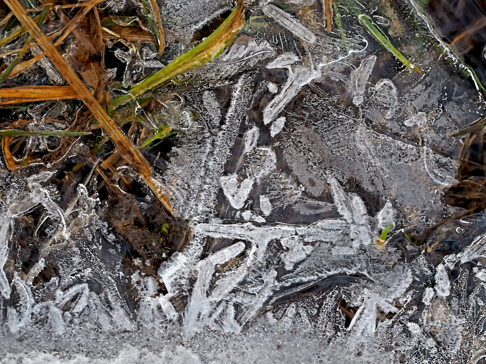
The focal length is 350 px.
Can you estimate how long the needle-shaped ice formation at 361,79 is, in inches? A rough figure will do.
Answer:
1
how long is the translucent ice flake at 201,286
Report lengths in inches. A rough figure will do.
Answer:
2
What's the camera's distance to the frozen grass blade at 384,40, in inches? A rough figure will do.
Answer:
6
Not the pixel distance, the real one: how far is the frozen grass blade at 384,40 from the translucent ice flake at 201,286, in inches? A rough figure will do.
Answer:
6
